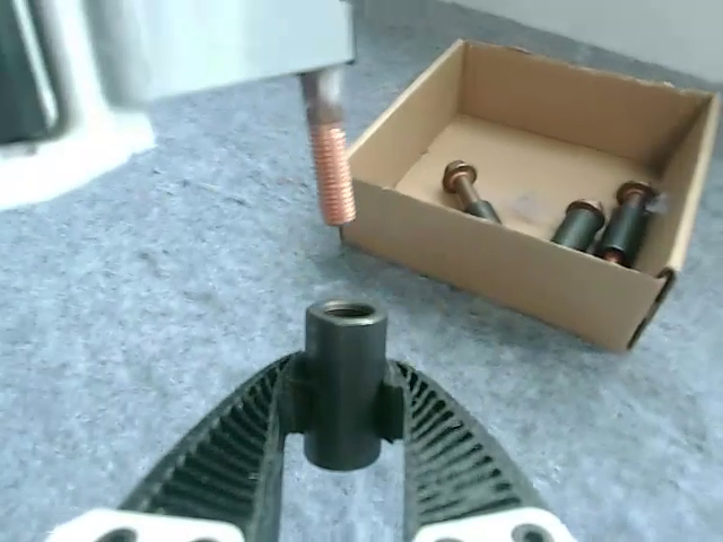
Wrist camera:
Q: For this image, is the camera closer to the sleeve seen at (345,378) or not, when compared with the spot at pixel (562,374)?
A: Yes
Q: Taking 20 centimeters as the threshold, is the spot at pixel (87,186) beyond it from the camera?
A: Yes
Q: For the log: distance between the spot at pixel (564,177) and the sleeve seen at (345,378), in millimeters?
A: About 244 millimeters, straight-line.
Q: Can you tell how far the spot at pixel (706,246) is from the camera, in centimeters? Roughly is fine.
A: The depth is 27 centimeters.
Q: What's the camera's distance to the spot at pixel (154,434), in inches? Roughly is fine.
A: That's 8 inches.
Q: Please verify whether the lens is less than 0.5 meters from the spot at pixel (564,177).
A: Yes
